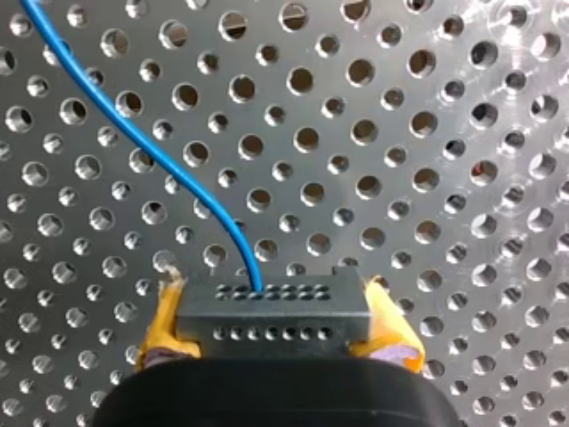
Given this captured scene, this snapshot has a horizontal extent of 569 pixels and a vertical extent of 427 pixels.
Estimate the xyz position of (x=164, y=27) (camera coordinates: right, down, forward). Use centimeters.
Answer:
(-4.0, -6.2, 17.9)

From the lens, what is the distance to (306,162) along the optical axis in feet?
0.636

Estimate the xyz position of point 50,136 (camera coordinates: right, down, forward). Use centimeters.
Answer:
(-8.4, -2.8, 19.1)

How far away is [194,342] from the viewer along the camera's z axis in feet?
0.371

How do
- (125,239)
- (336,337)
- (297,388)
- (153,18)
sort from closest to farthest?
1. (297,388)
2. (336,337)
3. (153,18)
4. (125,239)

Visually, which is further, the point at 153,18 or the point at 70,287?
the point at 70,287

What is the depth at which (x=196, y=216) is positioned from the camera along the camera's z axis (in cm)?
20.1

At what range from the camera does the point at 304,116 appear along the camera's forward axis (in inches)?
7.42

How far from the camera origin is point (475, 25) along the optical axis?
17.9 centimetres

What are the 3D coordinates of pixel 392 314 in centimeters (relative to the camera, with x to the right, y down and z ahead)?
(2.4, 2.3, 12.1)

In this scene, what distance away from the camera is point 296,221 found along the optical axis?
0.669ft

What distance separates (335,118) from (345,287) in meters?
0.085

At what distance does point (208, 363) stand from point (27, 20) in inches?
5.91

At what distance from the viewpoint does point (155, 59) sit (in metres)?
0.182

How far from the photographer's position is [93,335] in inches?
8.57

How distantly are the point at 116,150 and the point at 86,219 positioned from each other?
1.19 inches

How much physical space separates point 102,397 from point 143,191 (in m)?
0.097

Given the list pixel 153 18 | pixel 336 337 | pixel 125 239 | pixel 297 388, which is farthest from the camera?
pixel 125 239

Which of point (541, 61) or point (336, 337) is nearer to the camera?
point (336, 337)

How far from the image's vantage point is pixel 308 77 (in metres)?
0.187

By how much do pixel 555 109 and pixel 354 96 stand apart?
0.226ft

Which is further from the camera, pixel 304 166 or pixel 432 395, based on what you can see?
pixel 304 166
